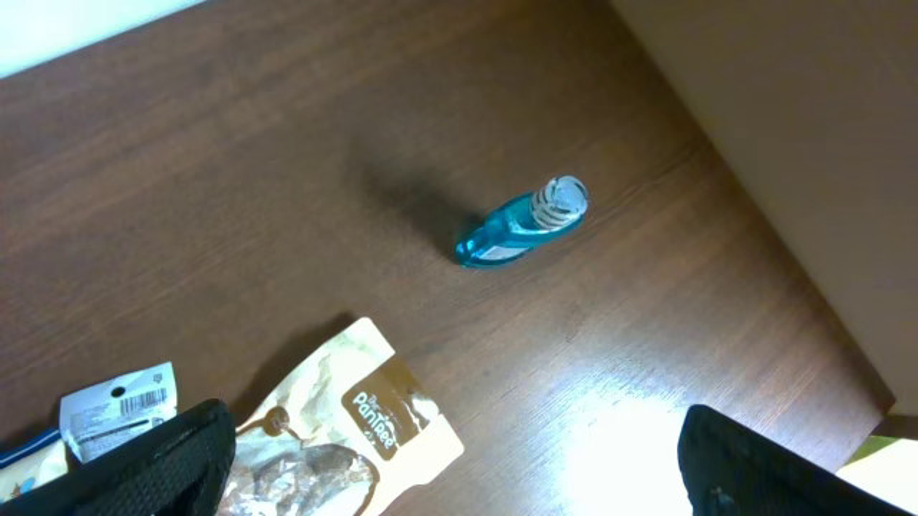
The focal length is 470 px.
**To touch the barcode and then the blue bottle at (x=542, y=214), should the gripper travel to the left or right?**
Right.

**After spinning the image a full circle, would the barcode lie left or right of centre?**
Left.

**Cutting away the image from the bottom up, is the cream packet at (x=346, y=439) gone before the blue bottle at (x=542, y=214)?**
Yes.

**After turning the image a quarter turn counterclockwise, would the cream packet at (x=346, y=439) sit below or above the blue bottle at (x=542, y=214)?**
Below.

